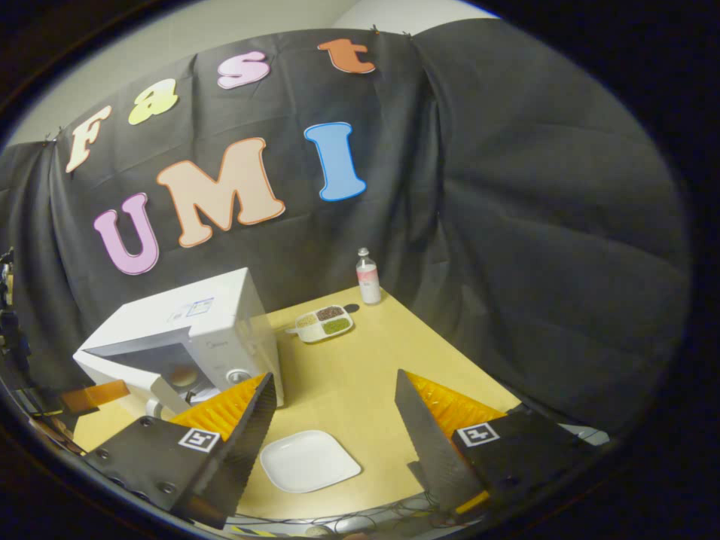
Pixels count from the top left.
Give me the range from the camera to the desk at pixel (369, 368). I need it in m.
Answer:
0.525m
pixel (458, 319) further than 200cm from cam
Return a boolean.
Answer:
false
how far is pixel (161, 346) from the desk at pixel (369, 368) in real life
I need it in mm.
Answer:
451mm
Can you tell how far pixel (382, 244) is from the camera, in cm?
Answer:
93.0cm
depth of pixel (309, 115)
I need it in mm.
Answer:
675mm
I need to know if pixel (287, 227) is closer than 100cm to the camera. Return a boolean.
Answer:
true
